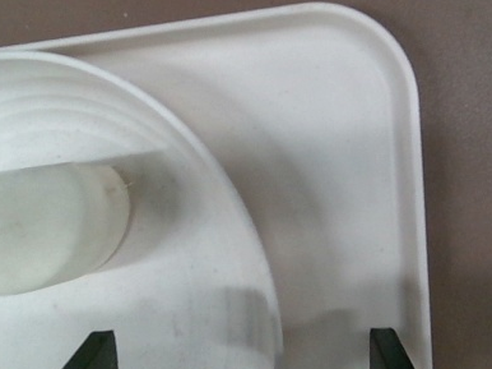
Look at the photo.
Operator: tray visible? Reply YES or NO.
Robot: YES.
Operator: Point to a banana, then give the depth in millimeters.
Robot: Banana not visible.
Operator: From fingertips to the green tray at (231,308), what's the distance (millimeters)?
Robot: Green tray not found.
